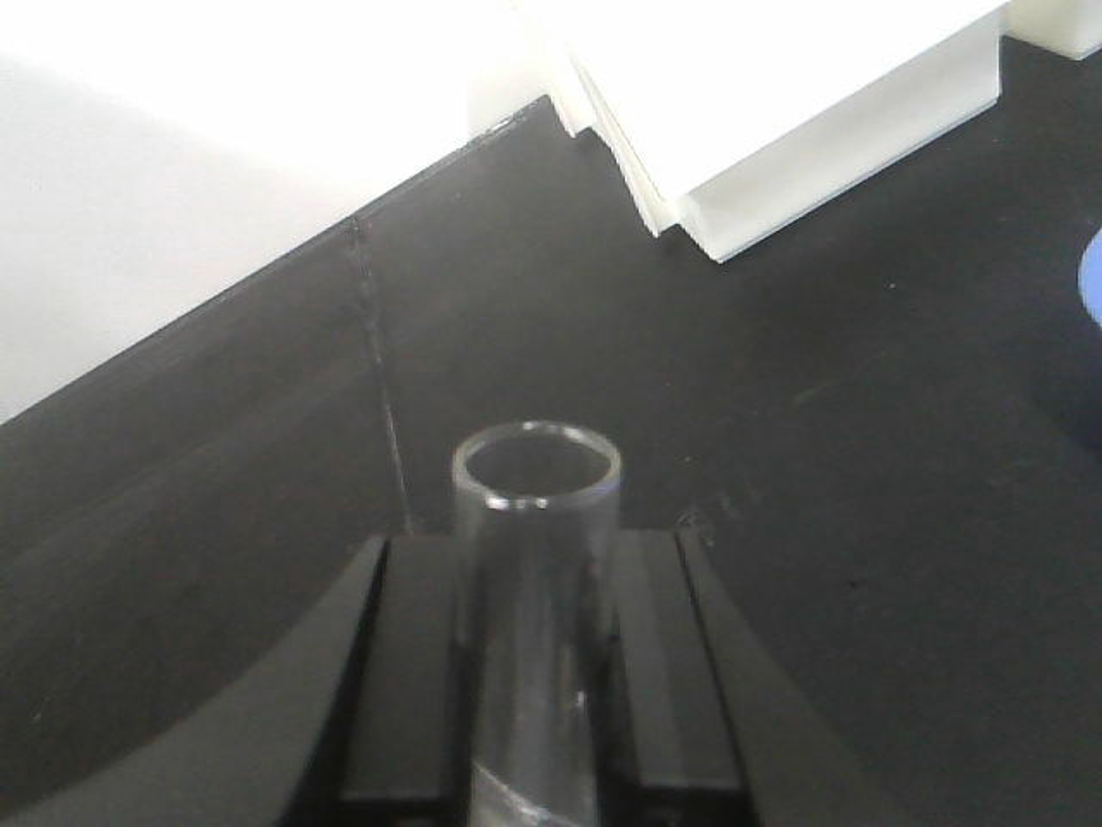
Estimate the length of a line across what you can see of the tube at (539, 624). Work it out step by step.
True size ≈ 1.6 cm
Opposite edges: (460, 624), (606, 624)
Size in pixels = 606 − 460 = 146 px
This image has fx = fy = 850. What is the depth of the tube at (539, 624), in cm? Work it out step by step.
Distance from the camera = focal length × true size ÷ size in pixels = 850 × 1.6 ÷ 146 = 9.3 cm
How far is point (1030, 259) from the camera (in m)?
0.28
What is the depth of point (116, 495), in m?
0.48
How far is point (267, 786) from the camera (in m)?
0.06
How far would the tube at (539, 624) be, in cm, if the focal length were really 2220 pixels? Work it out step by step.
Distance from the camera = focal length × true size ÷ size in pixels = 2220 × 1.6 ÷ 146 = 24.3 cm
